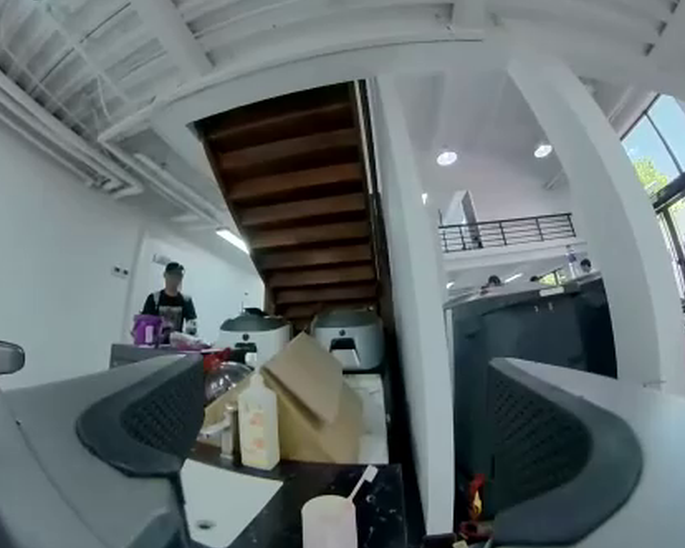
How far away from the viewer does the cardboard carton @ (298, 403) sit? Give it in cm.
70.1 cm
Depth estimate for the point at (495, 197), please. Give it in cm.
628.1 cm
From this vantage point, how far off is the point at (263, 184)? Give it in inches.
76.2 in
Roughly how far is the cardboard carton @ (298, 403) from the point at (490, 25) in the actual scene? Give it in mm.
2138 mm
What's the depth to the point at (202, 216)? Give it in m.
2.632 m
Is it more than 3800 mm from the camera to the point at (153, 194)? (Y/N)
N
